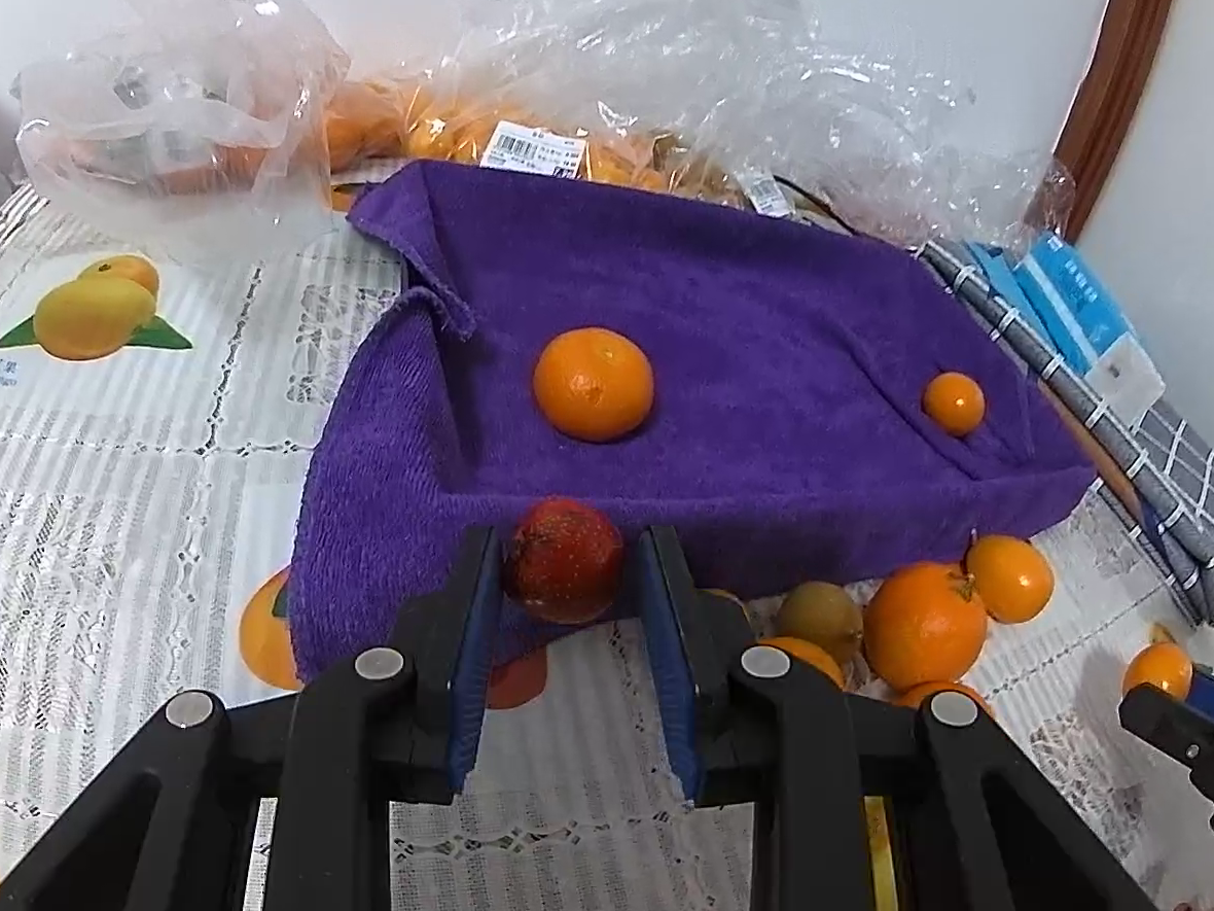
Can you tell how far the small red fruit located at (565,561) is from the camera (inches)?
Looks like 4.2 inches.
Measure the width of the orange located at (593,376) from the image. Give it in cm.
Looks like 4.1 centimeters.
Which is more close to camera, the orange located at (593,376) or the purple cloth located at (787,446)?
the orange
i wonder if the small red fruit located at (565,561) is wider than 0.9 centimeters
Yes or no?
Yes
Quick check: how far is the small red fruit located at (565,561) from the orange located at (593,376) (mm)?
102 millimeters
